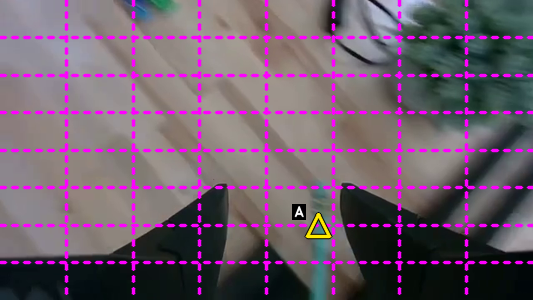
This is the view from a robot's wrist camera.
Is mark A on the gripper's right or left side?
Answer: right
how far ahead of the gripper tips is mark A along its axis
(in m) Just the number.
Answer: 0.16
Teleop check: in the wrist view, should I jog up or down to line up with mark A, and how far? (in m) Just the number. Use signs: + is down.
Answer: 0.13
